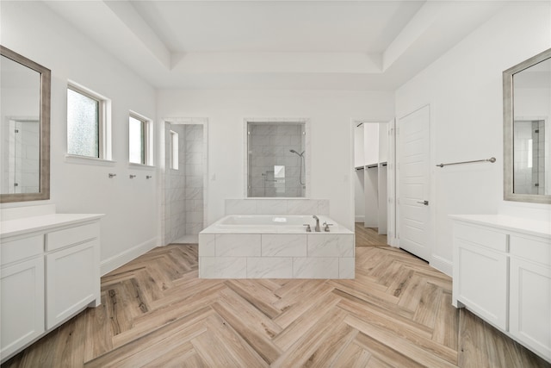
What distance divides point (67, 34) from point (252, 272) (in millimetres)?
2938

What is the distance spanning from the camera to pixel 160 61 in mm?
2926

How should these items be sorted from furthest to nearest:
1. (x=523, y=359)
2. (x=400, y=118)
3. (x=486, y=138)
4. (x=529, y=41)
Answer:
(x=400, y=118) > (x=486, y=138) > (x=529, y=41) > (x=523, y=359)

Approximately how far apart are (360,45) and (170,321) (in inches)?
145

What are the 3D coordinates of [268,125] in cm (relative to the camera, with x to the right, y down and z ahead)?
(-13, -103, 403)

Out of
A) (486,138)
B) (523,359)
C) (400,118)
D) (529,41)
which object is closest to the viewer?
(523,359)

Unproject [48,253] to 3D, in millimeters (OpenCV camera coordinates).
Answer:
(-1476, 454, 1493)

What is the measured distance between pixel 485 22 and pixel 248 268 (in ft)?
11.0

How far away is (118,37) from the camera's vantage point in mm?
2410

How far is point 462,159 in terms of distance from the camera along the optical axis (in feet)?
8.08

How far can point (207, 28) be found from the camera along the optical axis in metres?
2.69

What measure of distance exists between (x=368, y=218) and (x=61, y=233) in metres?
5.18

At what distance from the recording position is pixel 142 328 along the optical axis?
1649 mm

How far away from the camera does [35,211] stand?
183 cm

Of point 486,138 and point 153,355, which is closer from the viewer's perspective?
point 153,355

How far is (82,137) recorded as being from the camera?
2.44 m

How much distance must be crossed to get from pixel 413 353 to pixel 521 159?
174cm

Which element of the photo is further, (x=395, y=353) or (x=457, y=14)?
(x=457, y=14)

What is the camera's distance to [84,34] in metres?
2.35

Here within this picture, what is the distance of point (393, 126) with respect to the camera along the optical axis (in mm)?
3766

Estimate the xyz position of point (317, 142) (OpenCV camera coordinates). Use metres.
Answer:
(0.70, -0.70, 3.88)

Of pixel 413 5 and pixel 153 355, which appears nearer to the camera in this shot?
pixel 153 355

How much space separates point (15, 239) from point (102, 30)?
6.92ft
